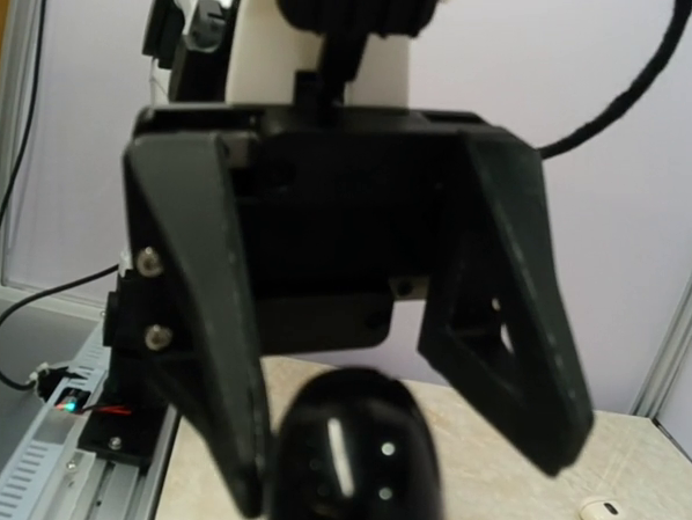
Distance from camera: which is greater, the spot at pixel column 297, row 162 or the spot at pixel column 675, row 193? -> spot at pixel column 675, row 193
For the spot at pixel column 668, row 77 and the spot at pixel column 543, row 328, how much farther from the camera is the first? Report lengths in centimeters. Leave out the unit. -> 64.8
Is the spot at pixel column 179, row 233 further back in the scene than the spot at pixel column 665, row 12? Answer yes or no. -> No
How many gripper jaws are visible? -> Two jaws
Need to know if the white bud at pixel column 602, row 513 is further from the camera than the spot at pixel column 691, row 96. Answer yes or no. -> No
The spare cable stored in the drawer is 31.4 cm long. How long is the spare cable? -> The spare cable is 31.4 cm long.
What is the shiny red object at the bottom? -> The shiny object at the bottom is black, not red, and has a smooth rounded top.
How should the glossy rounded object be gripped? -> Gently, from both sides, as it may slip
